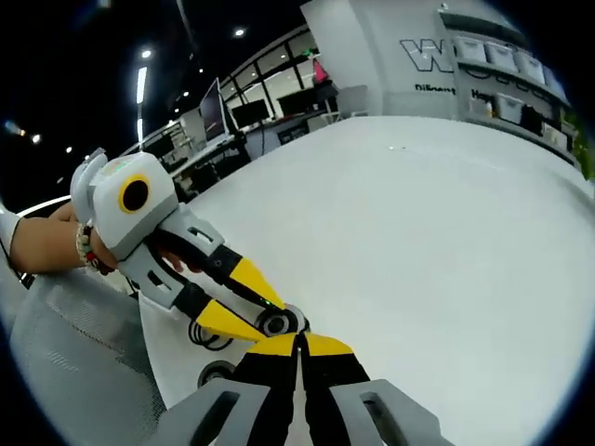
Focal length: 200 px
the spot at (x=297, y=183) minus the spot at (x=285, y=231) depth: 11.3 cm
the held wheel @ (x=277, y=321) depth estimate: 13.3 cm
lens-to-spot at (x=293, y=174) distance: 41.7 cm
